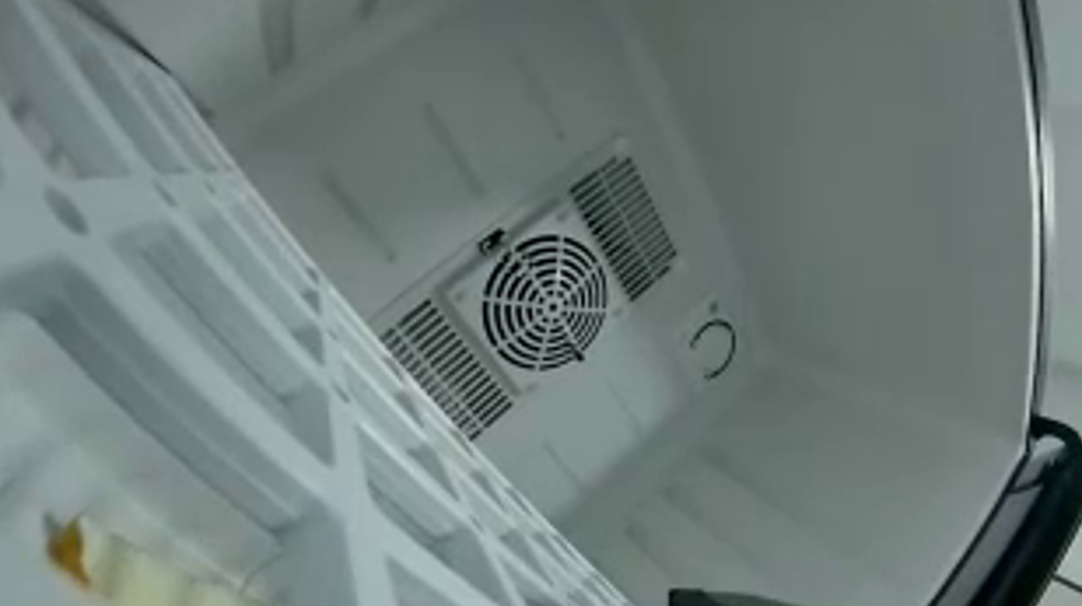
- will need to grip the round fan vent, how wide is it
Don't use digits.
- Eight centimetres
